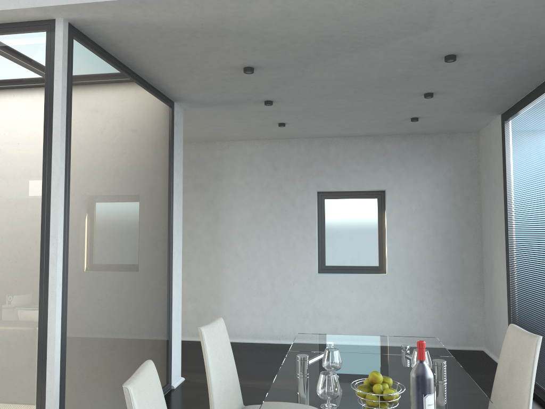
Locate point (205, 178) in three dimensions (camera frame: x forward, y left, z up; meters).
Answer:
(6.48, 0.92, 0.35)

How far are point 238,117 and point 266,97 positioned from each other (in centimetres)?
84

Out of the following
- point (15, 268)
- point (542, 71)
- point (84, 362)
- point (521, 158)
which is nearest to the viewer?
point (15, 268)

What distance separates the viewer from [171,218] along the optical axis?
14.6ft

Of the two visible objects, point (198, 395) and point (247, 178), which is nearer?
point (198, 395)

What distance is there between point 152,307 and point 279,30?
2452mm

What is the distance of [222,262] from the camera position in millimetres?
6377

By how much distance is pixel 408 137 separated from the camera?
609cm

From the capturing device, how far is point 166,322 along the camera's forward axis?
4287 mm

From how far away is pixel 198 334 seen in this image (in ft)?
20.9

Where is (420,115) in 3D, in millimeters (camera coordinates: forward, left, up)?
(5107, -1604, 959)

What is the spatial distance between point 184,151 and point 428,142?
3.26 metres

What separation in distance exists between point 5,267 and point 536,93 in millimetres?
4299

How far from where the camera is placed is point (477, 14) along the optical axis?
2744 mm

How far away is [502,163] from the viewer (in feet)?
16.6

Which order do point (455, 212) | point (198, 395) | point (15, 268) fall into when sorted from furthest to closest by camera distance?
1. point (455, 212)
2. point (198, 395)
3. point (15, 268)

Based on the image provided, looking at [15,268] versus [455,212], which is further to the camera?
[455,212]

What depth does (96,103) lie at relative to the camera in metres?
3.13

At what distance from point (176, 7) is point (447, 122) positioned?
3.78m

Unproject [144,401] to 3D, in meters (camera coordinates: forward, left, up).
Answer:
(1.53, 0.41, -0.64)

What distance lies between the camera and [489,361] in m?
5.28

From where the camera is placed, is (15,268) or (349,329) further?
(349,329)

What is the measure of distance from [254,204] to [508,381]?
4.38 meters
